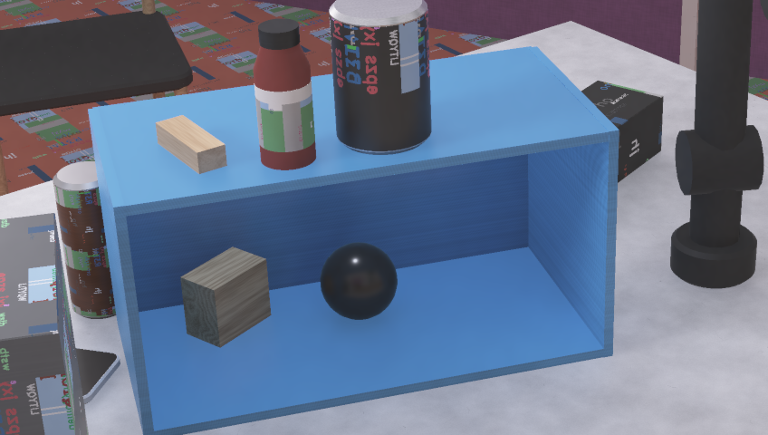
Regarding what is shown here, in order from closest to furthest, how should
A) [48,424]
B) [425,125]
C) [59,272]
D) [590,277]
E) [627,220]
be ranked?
[48,424] → [59,272] → [425,125] → [590,277] → [627,220]

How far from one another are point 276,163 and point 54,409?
275 millimetres

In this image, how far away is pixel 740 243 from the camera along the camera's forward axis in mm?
1431

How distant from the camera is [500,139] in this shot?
1241mm

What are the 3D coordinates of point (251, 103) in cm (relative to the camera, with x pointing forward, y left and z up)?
(132.3, 10.9, 9.4)

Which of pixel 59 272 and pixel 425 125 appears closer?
pixel 59 272

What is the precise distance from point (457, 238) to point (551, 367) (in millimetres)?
192

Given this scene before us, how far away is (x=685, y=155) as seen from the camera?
1402 mm

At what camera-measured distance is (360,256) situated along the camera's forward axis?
1361 millimetres

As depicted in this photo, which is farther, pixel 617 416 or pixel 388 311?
pixel 388 311

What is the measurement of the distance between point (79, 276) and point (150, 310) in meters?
0.069

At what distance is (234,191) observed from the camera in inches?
46.61

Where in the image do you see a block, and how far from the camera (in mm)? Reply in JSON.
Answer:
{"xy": [191, 144], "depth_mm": 1213}

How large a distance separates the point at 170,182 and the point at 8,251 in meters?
0.147

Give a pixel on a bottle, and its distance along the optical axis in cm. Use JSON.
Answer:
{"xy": [283, 97], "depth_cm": 118.1}

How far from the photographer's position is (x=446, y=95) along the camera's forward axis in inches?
52.02

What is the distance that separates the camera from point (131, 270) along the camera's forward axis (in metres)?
1.190

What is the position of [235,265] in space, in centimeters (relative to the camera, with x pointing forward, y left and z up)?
(137.2, 12.7, -4.1)

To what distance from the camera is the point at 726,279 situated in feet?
4.668
